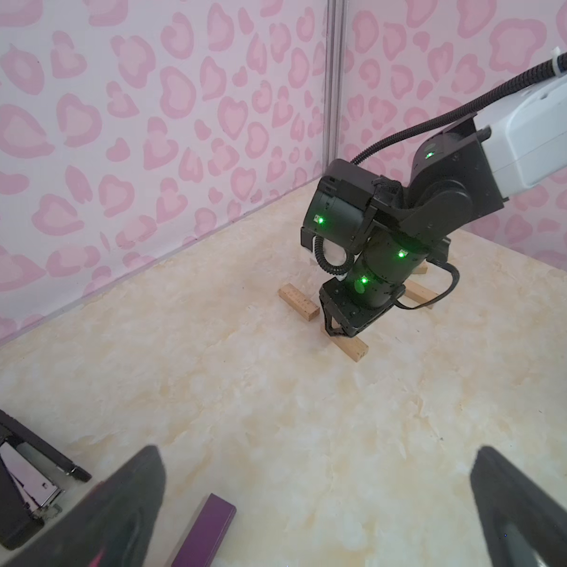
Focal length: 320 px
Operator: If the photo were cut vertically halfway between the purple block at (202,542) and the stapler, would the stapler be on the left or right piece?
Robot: Left.
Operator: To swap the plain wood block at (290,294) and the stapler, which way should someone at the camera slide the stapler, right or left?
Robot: Right.
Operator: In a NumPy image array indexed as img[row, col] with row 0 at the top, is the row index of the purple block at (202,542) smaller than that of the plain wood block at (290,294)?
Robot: No.
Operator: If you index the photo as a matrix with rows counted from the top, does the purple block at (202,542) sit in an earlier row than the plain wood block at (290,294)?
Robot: No.
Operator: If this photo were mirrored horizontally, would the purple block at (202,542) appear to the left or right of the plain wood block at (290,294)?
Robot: Right.
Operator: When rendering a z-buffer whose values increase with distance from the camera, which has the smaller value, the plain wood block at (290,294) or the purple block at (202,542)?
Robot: The purple block.
